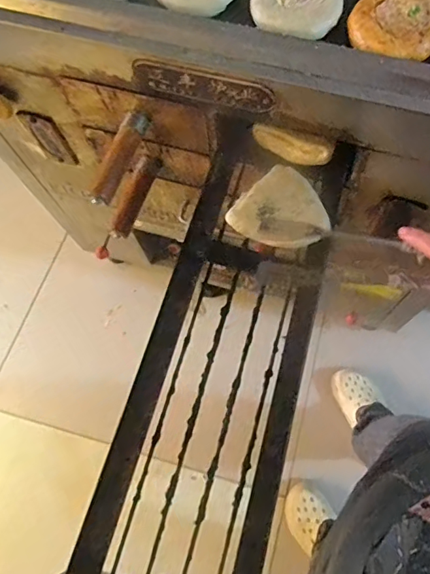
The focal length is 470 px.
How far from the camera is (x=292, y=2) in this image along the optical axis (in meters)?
0.49

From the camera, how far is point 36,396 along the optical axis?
1.36m

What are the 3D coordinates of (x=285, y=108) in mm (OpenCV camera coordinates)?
(80, -200, 505)

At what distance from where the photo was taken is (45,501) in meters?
1.32

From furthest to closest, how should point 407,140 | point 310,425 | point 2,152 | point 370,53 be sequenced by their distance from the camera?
1. point 310,425
2. point 2,152
3. point 407,140
4. point 370,53

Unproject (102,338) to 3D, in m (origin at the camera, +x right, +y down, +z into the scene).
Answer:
(-0.310, 0.135, 1.418)

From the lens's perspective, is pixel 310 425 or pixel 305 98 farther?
pixel 310 425

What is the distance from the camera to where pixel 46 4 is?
522 mm

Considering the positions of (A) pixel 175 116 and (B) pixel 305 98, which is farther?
(A) pixel 175 116

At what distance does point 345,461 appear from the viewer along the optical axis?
1.26 m

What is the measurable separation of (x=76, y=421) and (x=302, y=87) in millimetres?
1141

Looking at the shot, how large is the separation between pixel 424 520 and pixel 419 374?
3.765 ft

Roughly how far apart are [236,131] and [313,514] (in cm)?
92.0

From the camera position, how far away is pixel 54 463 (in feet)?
4.37

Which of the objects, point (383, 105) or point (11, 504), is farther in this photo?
point (11, 504)

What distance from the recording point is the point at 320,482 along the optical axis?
1.24 metres

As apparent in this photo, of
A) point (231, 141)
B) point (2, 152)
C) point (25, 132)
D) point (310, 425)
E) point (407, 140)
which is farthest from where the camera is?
point (310, 425)

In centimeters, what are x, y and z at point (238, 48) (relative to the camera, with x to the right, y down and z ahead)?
(2.6, -26.1, 48.9)

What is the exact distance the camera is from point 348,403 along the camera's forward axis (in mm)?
1242

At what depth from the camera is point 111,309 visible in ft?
4.69

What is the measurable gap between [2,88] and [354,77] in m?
0.48

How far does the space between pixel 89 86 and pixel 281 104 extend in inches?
10.05

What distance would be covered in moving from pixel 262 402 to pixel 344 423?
2.760 ft
